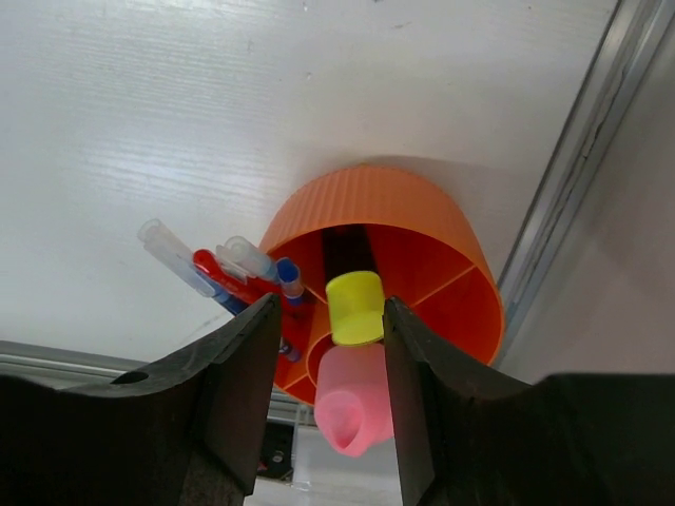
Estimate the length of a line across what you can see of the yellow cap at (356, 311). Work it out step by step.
Physical span ≈ 3.4 cm
Edge pixels: (352, 272), (361, 344)
Span in the image = √((361 − 352)² + (344 − 272)²) = 73 px
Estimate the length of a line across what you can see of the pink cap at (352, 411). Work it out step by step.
Physical span ≈ 4.8 cm
Edge pixels: (344, 347), (358, 456)
Span in the image = √((358 − 344)² + (456 − 347)²) = 110 px
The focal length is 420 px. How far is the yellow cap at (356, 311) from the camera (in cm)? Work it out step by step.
Depth = focal length × physical span / span in the image = 420 × 3.4 / 73 = 19.6 cm
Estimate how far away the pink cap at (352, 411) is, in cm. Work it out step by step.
Depth = focal length × physical span / span in the image = 420 × 4.8 / 110 = 18.3 cm
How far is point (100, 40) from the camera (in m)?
0.244
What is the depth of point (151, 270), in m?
0.339
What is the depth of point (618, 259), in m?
0.298
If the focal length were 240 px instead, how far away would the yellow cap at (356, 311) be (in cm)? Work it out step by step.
Depth = focal length × physical span / span in the image = 240 × 3.4 / 73 = 11.2 cm
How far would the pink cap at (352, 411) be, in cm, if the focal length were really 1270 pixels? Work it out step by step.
Depth = focal length × physical span / span in the image = 1270 × 4.8 / 110 = 55.4 cm
